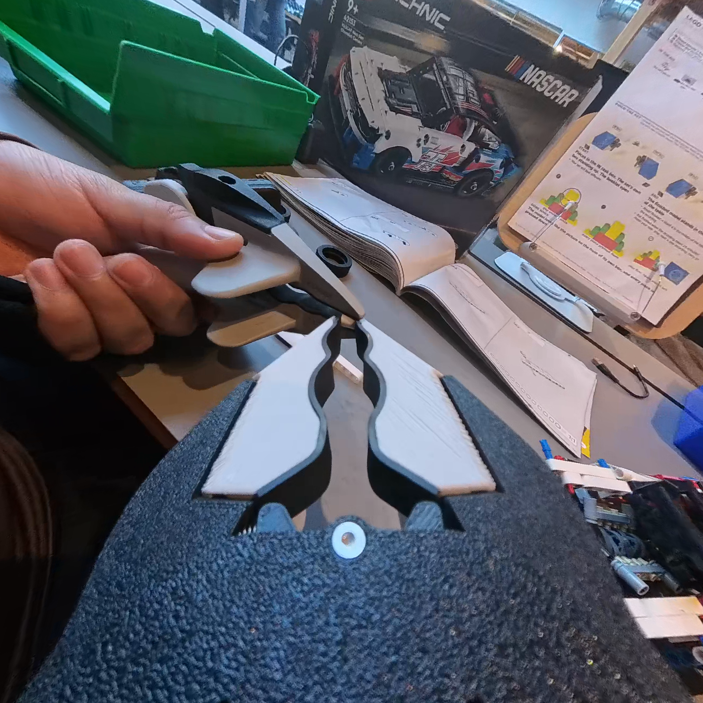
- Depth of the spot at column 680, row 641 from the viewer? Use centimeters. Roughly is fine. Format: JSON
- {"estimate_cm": 17}
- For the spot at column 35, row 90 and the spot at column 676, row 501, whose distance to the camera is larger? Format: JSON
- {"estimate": "spot at column 35, row 90"}
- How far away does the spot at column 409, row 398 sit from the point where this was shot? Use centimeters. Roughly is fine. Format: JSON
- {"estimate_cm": 9}
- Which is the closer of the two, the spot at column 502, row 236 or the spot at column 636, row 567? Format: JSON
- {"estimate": "spot at column 636, row 567"}
